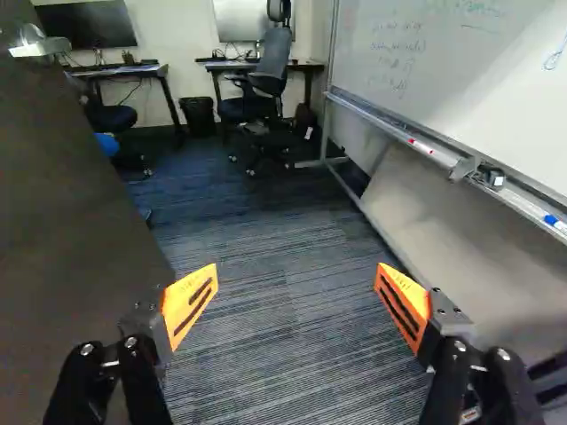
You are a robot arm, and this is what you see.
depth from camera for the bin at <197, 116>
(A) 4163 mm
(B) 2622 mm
(B)
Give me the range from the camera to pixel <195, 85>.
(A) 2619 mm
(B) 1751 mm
(A)
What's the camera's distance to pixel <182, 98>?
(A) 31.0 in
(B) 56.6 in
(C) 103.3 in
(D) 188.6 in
(C)
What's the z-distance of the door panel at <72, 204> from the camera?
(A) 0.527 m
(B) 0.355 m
(A)
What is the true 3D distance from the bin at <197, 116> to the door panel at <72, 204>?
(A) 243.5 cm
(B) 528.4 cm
(A)
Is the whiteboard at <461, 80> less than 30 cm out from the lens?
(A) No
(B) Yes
(A)
